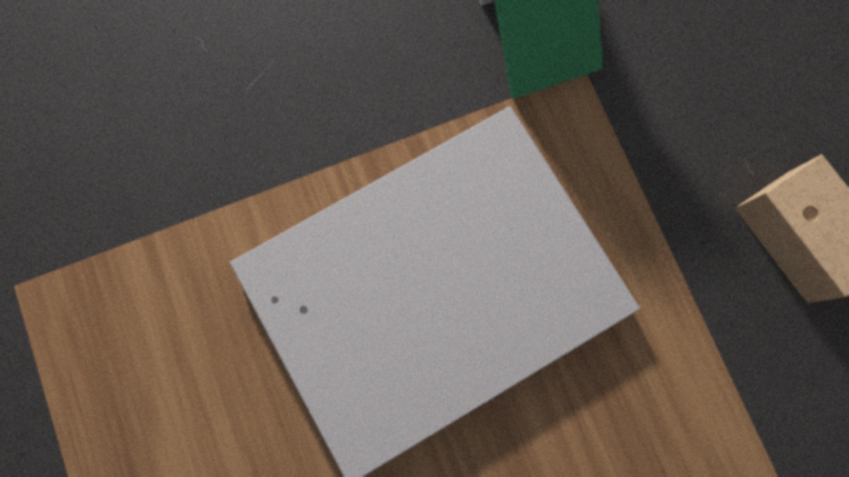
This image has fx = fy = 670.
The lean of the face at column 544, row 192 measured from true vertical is 90°.
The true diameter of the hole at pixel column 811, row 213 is 1 centimeter.
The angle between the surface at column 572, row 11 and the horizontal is 47°.
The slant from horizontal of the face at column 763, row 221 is 90°.
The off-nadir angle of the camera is 11°.
